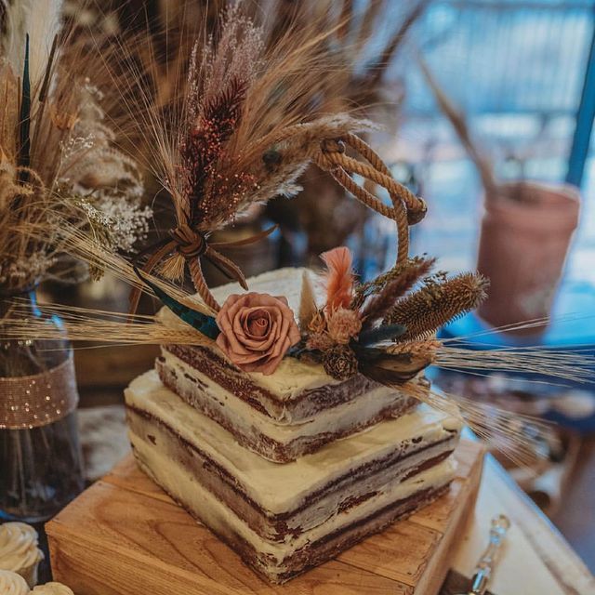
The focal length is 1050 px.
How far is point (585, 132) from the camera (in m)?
2.688
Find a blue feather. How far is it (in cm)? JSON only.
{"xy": [183, 310], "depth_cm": 104.1}
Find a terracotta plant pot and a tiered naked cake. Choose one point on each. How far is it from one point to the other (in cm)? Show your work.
Terracotta plant pot: at (525, 248), depth ≈ 202.3 cm
Tiered naked cake: at (284, 447), depth ≈ 102.2 cm
Difference in the image plane ≈ 51.0 cm
Depth difference = 202.3 − 102.2 = 100.1 cm
Total distance = √(difference in the image plane² + depth difference²) = √(51.0² + 100.1²) = 112.3 cm
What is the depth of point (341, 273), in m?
1.026
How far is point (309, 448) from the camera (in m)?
1.044
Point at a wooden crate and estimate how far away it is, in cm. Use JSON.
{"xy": [203, 564], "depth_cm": 106.3}
